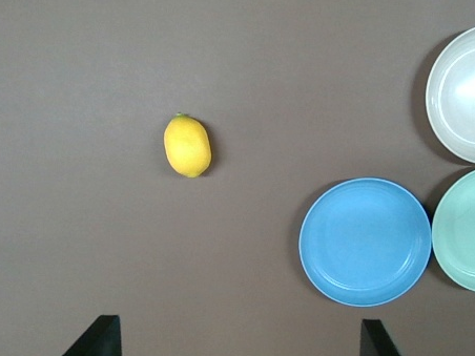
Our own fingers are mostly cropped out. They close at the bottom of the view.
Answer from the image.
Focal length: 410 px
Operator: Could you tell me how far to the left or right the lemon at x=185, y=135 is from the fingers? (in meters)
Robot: Around 0.100 meters left.
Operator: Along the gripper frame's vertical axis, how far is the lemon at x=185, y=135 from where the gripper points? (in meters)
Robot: It's 0.094 meters up in the gripper's frame.
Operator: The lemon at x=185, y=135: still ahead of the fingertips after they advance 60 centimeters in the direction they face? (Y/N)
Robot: N
